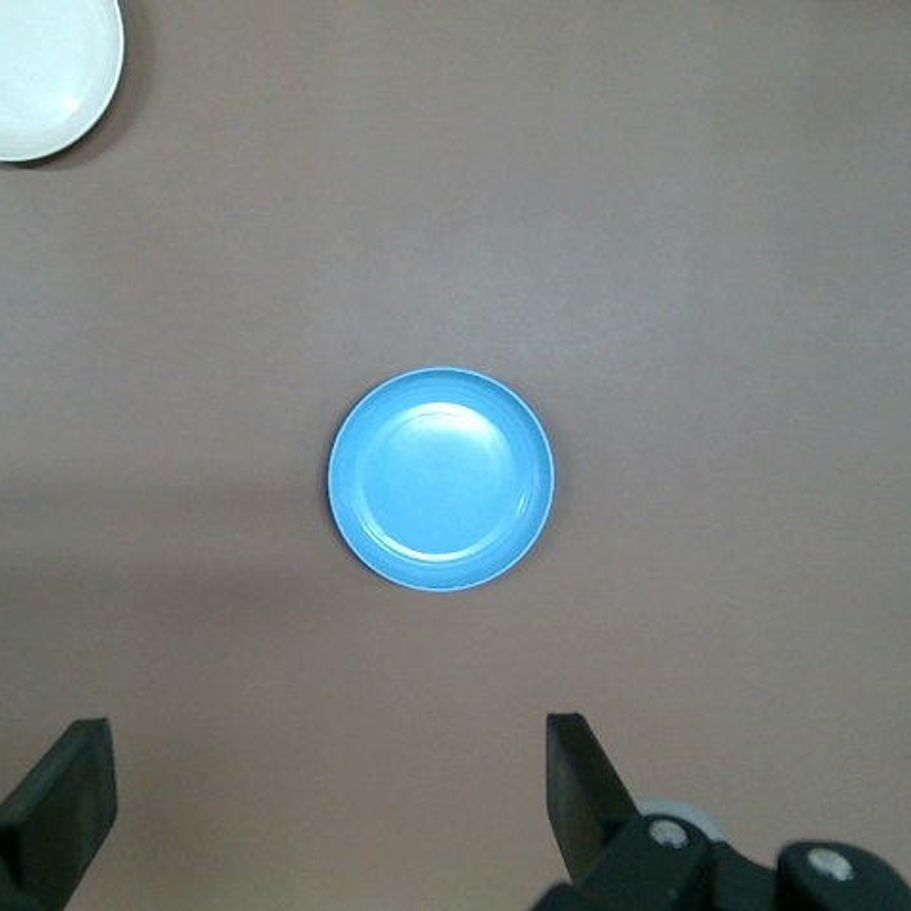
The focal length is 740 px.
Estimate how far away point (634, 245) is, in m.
0.64
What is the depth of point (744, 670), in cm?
67.8
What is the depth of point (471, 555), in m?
0.66
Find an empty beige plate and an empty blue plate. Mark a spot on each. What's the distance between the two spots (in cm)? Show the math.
Empty beige plate: at (6, 71), depth ≈ 62.5 cm
Empty blue plate: at (441, 477), depth ≈ 65.7 cm
Difference in the image plane ≈ 51.3 cm
Depth difference = 65.7 - 62.5 = 3.2 cm
Straight-line distance = √(difference in the image plane² + depth difference²) = √(51.3² + 3.2²) = 51.4 cm
